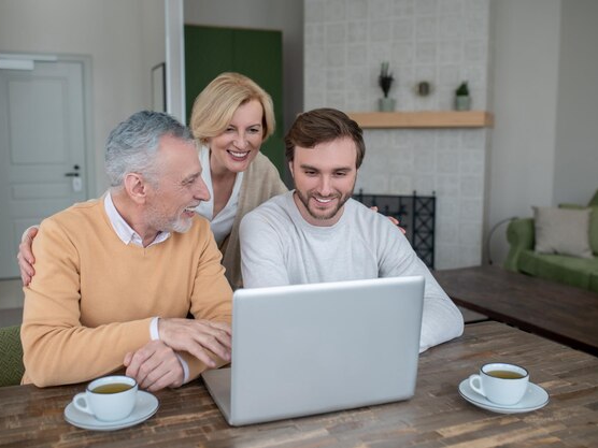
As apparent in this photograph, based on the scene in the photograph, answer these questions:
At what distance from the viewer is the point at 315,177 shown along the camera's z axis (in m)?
1.69

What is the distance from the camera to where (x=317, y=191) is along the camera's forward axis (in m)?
1.69

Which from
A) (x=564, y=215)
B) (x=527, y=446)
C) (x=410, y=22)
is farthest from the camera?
(x=410, y=22)

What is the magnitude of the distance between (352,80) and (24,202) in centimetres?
330

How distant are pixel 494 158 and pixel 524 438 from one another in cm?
528

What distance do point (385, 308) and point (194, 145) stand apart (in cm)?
67

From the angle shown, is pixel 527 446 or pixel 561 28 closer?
pixel 527 446

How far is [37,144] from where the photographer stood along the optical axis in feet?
20.2

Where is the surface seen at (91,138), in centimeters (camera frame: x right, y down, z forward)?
(-200, -83, 631)

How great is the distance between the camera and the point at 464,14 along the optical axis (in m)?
5.63

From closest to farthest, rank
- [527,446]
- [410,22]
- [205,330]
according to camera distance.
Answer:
[527,446] → [205,330] → [410,22]

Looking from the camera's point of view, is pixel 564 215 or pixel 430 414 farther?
pixel 564 215

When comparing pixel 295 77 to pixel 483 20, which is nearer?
pixel 483 20

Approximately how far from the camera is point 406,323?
47.0 inches

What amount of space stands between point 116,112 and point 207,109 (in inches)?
188

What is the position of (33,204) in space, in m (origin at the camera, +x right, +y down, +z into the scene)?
(-2.52, -0.18, 6.20)

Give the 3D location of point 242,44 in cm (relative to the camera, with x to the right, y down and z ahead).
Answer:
(-53, -169, 613)

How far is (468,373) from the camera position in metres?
1.42

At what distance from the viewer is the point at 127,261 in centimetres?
153

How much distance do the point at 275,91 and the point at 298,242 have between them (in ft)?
15.7

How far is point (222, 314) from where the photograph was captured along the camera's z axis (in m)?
1.59

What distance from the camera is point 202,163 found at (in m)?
2.04

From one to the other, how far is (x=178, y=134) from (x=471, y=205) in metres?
4.63
